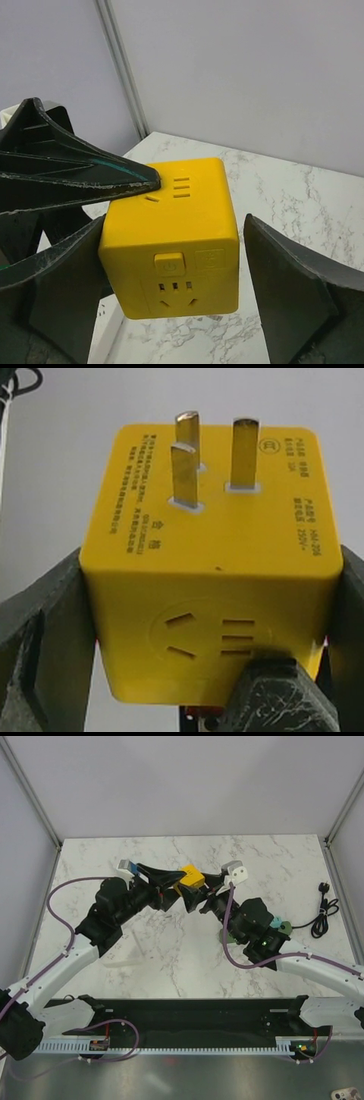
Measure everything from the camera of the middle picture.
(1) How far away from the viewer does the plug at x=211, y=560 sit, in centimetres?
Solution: Maybe 11.8 cm.
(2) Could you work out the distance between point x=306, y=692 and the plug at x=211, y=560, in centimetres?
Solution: Around 4.3 cm.
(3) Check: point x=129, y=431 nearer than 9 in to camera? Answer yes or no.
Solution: Yes
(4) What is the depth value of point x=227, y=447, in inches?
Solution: Somewhere near 5.8 in.
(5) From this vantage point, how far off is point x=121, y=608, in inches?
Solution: About 5.0 in.
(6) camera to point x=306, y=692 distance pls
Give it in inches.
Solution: It's 5.3 in away.
